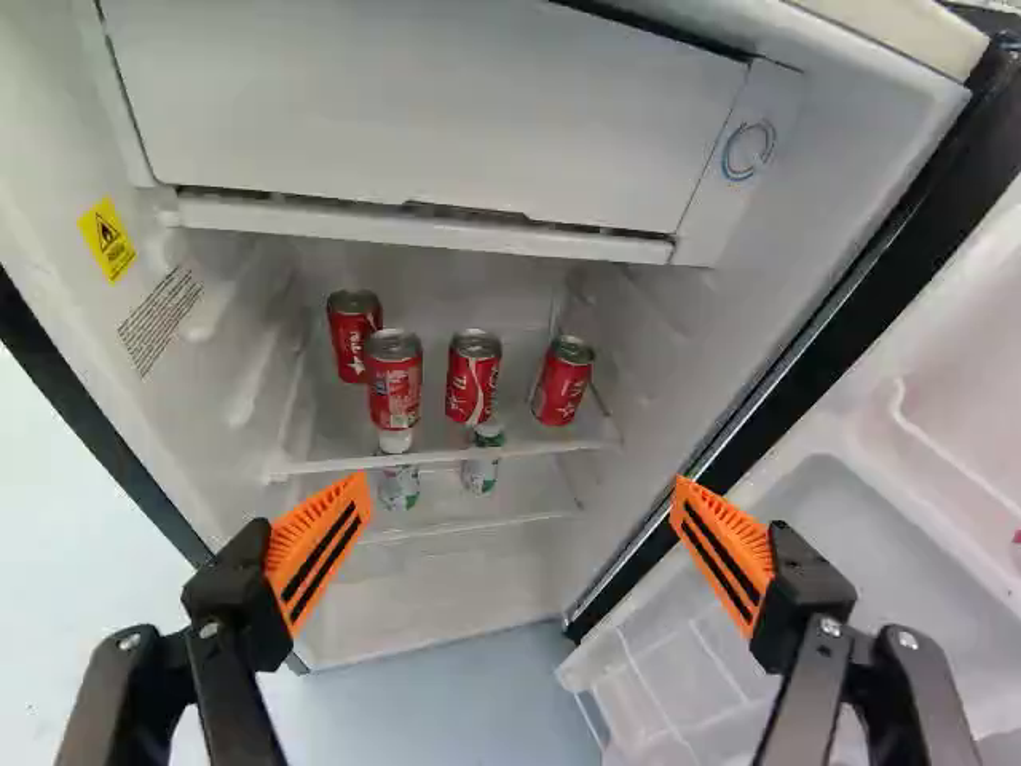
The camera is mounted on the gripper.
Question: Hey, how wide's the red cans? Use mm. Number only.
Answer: 52

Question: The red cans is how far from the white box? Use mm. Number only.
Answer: 251

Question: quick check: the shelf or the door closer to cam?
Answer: door

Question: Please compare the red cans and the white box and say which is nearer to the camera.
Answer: white box

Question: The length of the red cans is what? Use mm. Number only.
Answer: 110

